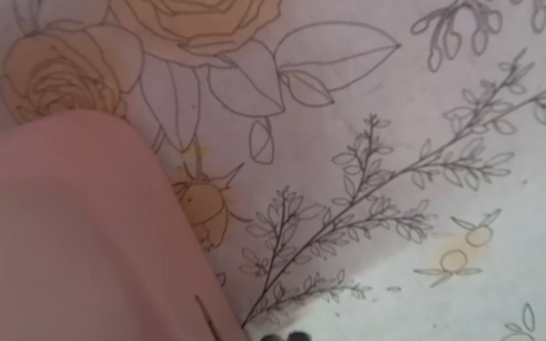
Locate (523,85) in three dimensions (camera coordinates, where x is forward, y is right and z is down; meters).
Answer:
(0.084, 0.057, -0.018)

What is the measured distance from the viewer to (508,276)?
0.10 m

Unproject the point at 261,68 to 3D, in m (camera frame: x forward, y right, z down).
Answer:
(0.084, -0.003, -0.022)

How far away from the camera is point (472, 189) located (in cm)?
9.4

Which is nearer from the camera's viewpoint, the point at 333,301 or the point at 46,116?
the point at 46,116

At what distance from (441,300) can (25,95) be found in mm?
116

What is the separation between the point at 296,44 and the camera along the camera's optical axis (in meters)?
0.08

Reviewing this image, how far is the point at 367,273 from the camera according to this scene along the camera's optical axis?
106 millimetres

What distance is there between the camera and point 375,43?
8.2 centimetres

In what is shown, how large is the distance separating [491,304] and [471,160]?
0.143 ft

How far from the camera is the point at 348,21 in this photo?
0.08 metres

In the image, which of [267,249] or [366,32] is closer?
[366,32]

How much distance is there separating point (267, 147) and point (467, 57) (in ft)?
0.16

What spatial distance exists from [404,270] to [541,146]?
4.5 centimetres

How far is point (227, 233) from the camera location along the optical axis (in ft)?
0.34

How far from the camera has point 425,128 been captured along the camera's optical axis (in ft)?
0.29

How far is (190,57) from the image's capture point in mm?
83

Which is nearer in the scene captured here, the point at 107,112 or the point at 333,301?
the point at 107,112

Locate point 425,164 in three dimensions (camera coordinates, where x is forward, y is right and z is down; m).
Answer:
(0.093, 0.038, -0.002)

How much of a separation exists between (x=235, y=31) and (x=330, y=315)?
3.07 inches
